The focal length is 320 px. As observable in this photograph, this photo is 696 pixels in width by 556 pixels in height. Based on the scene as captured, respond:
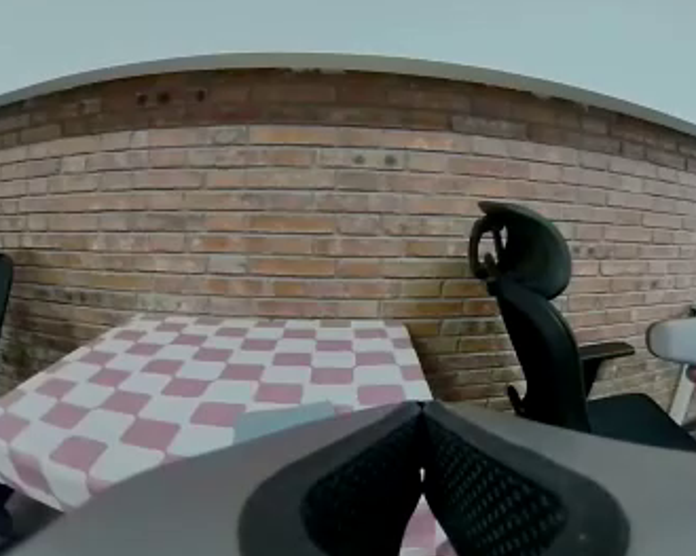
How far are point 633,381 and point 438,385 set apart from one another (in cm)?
84.6

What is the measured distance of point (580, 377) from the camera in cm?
37.5

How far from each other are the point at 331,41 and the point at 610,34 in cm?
78.8

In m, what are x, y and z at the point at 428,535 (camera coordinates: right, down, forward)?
(0.079, 0.307, 0.318)

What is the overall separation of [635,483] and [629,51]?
1.13 metres

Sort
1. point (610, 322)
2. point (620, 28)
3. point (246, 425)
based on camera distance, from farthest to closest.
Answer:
1. point (610, 322)
2. point (620, 28)
3. point (246, 425)

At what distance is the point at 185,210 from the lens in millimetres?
863

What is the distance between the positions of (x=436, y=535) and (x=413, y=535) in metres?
0.03

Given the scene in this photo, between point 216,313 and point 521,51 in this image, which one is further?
point 216,313

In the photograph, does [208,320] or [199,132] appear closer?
[199,132]

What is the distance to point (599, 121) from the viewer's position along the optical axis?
0.73 metres

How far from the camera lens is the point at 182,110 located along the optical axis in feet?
2.63

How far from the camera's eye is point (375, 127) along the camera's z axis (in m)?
0.79

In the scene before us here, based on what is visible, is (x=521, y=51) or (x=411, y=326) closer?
(x=521, y=51)

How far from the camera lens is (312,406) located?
49.8cm

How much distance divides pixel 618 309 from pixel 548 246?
2.546 feet

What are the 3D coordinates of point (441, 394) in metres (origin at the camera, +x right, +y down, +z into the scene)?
(0.281, 0.373, 0.956)

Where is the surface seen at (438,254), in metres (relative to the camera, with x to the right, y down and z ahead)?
(0.250, -0.063, 0.856)

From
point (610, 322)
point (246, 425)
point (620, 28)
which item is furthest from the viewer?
point (610, 322)

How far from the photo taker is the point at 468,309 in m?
0.89

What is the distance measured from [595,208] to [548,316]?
70.0cm

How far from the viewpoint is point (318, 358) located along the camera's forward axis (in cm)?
69.7

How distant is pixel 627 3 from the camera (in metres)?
0.51
